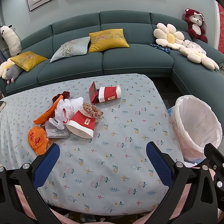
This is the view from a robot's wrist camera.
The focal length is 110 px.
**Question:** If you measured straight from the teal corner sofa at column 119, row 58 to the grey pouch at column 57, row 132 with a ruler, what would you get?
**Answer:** About 0.789 m.

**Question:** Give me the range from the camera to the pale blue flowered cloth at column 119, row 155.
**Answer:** About 0.275 m.

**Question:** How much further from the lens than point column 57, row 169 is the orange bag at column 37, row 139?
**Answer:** About 0.039 m.

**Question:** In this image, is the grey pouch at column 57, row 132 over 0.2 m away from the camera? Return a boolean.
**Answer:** True

